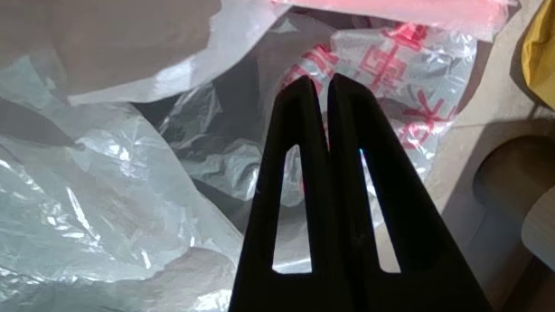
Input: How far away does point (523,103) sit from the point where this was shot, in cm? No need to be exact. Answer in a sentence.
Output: The z-distance from the camera to point (523,103) is 85 cm.
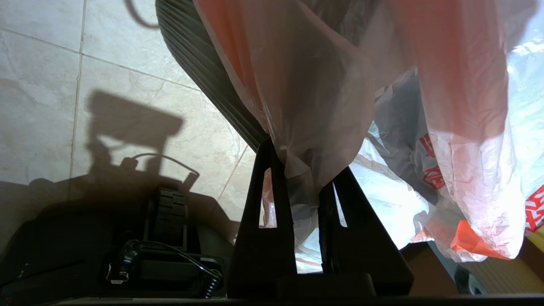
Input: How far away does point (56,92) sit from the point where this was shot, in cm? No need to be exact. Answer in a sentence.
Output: The z-distance from the camera to point (56,92) is 43 cm.
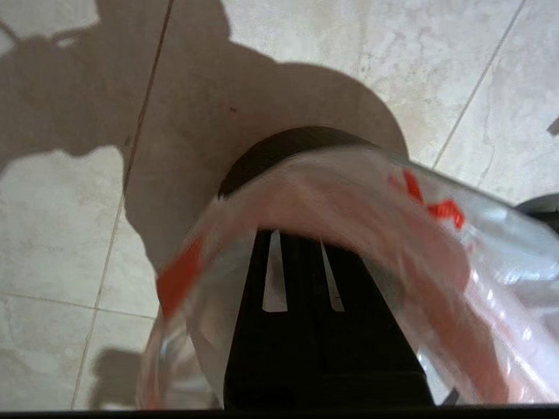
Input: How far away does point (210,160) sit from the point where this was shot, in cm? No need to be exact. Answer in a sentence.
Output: The z-distance from the camera to point (210,160) is 37 cm.
